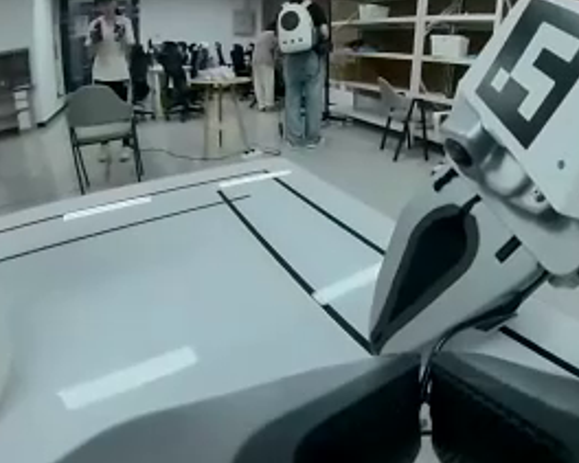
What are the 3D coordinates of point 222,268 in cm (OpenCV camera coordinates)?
(-5.5, 3.1, 29.0)

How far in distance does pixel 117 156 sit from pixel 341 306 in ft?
12.023

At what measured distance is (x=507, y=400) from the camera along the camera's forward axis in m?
0.063

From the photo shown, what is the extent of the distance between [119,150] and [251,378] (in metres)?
3.744

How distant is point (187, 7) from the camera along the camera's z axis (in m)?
5.044

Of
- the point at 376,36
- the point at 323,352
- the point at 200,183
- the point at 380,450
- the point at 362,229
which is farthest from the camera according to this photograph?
the point at 376,36

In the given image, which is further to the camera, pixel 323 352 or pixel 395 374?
pixel 323 352

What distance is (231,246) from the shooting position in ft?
1.047

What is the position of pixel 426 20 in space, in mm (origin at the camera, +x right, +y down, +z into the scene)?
(1301, -2255, 2860)

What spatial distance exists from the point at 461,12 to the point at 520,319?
163.77 inches

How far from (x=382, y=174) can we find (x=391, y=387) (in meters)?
2.829

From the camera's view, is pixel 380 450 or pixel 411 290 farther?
pixel 411 290

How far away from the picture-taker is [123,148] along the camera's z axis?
3.446 metres

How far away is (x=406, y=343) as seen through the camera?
0.161 metres

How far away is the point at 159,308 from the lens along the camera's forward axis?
25.3cm

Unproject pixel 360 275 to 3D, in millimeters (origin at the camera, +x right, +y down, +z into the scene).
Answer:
(55, 36, 264)

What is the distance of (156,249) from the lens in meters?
0.324

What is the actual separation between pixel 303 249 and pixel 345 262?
4.3 centimetres

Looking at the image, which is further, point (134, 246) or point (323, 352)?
point (134, 246)

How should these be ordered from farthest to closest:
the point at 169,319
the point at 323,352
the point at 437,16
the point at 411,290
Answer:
the point at 437,16
the point at 169,319
the point at 323,352
the point at 411,290

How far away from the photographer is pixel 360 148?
3.495 metres

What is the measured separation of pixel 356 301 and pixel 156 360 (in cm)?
13.6

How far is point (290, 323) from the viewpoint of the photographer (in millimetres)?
228
